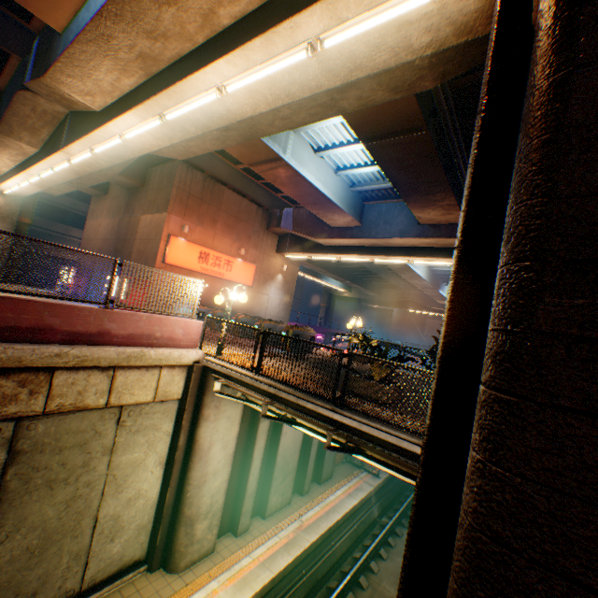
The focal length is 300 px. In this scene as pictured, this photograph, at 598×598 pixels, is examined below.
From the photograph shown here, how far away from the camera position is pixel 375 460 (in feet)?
25.0

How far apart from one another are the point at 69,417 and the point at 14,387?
1314 millimetres

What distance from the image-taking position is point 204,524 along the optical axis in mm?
9109

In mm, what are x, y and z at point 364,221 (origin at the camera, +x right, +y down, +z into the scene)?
(3862, -4520, 17531)

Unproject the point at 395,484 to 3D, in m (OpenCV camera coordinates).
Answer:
(5.77, 11.06, 17.83)

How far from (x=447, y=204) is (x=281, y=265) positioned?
1368cm

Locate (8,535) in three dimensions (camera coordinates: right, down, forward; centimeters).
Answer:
(-592, 483, 610)

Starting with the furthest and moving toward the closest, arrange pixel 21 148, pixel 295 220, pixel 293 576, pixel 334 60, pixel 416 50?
pixel 295 220 → pixel 21 148 → pixel 293 576 → pixel 334 60 → pixel 416 50

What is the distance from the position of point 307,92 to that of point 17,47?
1277cm

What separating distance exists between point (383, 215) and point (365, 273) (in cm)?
2350

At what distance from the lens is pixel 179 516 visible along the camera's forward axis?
8.67m

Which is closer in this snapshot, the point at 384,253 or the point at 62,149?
the point at 62,149

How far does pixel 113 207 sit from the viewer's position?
20797 millimetres

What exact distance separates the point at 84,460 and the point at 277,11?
32.7ft

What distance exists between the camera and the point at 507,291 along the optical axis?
1.86 meters

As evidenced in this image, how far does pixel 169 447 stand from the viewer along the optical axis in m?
8.80

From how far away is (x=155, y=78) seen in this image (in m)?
7.38

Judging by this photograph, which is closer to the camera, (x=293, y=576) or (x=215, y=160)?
(x=293, y=576)

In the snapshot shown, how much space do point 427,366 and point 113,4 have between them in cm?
1469

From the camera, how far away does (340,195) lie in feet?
50.9

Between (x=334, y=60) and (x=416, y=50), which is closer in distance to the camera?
(x=416, y=50)

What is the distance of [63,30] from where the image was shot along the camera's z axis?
300 inches

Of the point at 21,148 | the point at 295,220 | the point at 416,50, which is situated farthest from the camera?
the point at 295,220
